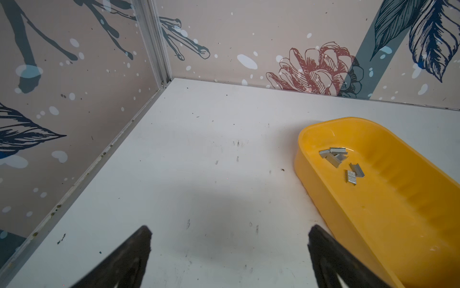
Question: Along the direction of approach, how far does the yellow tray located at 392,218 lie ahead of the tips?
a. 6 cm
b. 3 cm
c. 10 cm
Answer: c

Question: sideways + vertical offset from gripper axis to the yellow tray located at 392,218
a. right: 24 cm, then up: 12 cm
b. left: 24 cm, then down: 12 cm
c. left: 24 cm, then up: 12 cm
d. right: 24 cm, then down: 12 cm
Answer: d

